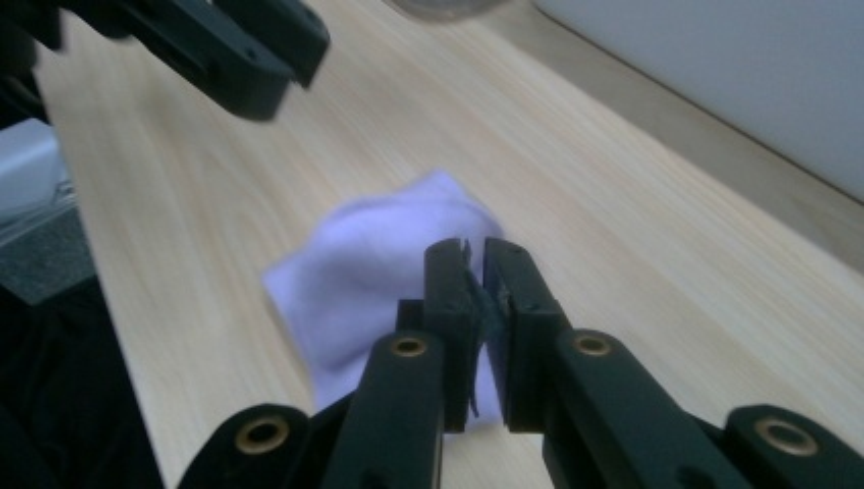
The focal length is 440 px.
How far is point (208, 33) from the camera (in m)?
0.115
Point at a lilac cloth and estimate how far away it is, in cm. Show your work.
Pixel: (337, 286)
Endpoints: (296, 343), (464, 192)
Size in pixels = sqrt((464 - 296)**2 + (343 - 192)**2) = 226 px
Actual size ~ 9.5 cm
Depth = focal length * actual size / size in pixels = 440 * 9.5 / 226 = 18.5 cm
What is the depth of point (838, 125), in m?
0.163
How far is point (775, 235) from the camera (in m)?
0.175
